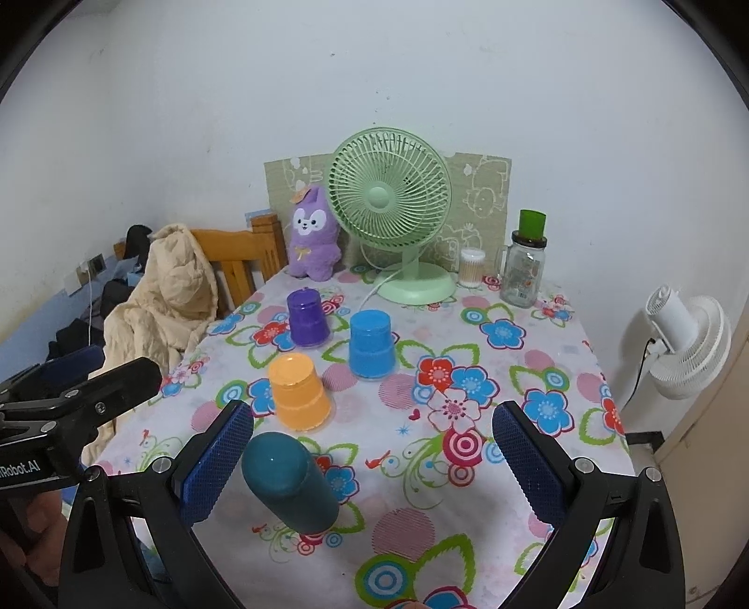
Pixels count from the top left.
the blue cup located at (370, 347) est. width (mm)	58
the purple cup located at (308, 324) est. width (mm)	56
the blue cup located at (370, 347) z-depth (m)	0.367
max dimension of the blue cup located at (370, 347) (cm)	9.2
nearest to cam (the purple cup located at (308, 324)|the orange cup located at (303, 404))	orange cup
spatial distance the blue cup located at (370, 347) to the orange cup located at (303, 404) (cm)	11.5
